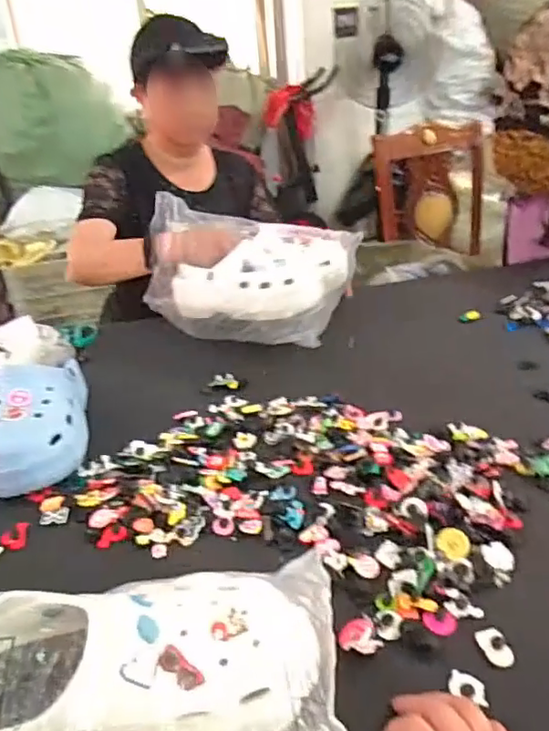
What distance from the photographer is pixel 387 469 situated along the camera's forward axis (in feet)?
2.146

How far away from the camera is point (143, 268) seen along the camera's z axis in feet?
3.367

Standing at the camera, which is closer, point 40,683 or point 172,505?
point 40,683

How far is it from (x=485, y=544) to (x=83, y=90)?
2.687 m

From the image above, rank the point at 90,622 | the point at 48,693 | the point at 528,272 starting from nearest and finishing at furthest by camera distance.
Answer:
the point at 48,693
the point at 90,622
the point at 528,272

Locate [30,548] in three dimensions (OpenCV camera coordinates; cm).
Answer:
(-25.9, 19.4, 61.5)

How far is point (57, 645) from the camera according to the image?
1.238 feet

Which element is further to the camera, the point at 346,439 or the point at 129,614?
the point at 346,439

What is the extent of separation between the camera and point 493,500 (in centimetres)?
61.3

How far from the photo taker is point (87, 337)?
41.22 inches

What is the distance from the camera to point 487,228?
6.698ft

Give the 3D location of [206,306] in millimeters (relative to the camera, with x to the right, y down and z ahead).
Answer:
(-110, -95, 933)

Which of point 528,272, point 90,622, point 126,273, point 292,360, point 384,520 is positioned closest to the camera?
point 90,622

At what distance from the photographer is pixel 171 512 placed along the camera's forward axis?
0.626 metres

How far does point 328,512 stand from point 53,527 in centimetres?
30.2

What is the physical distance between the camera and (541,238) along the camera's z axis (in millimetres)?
1221

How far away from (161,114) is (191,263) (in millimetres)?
399

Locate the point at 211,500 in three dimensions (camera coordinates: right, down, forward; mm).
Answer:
(-70, 149, 638)

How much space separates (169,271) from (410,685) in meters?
0.709

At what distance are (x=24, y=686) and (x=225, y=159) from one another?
1.192 metres

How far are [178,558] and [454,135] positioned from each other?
1.817 m

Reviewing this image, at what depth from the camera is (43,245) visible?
251.9cm

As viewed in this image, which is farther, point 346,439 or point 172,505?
point 346,439
